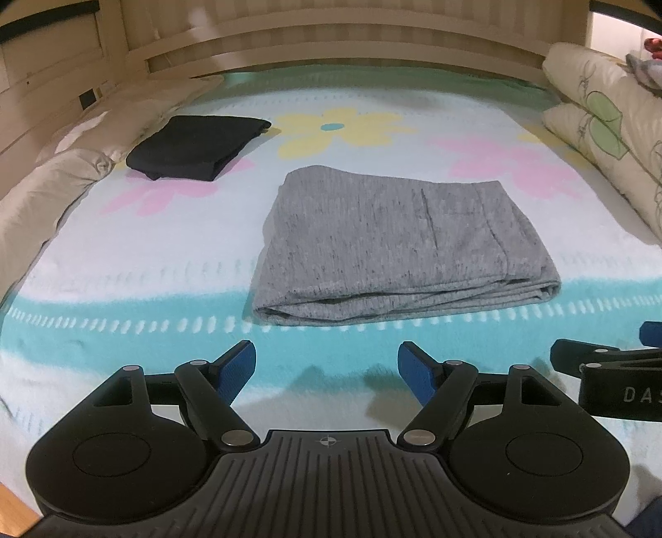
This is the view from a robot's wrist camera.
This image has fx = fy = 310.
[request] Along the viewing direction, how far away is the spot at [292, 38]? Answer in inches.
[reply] 34.0
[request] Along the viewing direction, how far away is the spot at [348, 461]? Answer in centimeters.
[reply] 5.5
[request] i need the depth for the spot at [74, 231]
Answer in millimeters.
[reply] 394
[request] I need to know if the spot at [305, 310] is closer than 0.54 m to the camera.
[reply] Yes.
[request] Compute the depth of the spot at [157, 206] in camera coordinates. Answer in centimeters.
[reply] 41.4
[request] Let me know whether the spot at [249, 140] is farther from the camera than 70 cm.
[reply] No.
